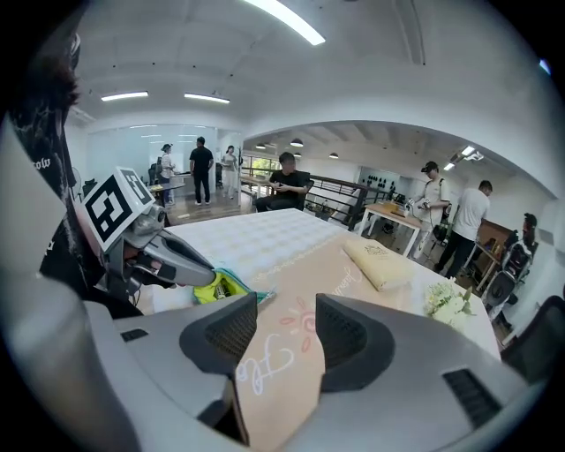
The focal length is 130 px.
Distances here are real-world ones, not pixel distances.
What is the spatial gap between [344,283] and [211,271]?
1.045ft

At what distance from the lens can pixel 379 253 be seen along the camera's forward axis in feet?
1.311

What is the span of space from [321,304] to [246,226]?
1.745ft

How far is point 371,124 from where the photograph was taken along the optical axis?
1.853 m

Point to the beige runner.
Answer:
(283,353)

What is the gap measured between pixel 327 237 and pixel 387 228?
11.852 feet

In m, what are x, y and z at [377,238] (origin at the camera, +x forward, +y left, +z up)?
(2.630, -2.045, -0.217)

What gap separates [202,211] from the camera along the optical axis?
2.968 m

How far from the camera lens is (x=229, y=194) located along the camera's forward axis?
4.314 meters

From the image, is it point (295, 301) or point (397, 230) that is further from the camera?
point (397, 230)

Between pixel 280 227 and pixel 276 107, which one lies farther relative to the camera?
pixel 276 107

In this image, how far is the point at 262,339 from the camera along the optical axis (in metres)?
0.183

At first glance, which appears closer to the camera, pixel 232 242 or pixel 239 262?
pixel 239 262

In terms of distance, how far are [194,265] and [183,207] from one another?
3937 mm

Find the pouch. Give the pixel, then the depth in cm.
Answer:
[219, 287], 18.1 cm

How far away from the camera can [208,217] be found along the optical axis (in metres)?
2.690

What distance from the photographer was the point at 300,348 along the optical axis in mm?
175

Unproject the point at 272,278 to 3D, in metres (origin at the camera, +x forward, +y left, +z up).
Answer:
(0.321, 0.033, -0.124)

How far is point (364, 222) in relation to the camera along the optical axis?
177.3 cm
